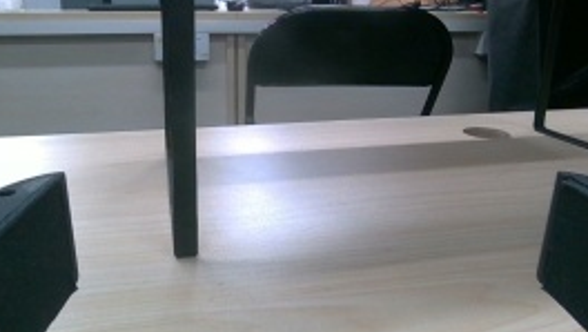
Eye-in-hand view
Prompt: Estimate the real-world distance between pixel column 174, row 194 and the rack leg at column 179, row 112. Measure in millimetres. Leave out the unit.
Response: 49

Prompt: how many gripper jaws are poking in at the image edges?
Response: two, one each side

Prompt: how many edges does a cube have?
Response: 12 edges

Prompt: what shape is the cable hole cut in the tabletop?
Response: It's round, though it looks like a flattened oval from this angle.

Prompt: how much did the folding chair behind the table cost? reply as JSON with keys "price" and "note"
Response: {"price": null, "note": "can't tell the price from a photo"}

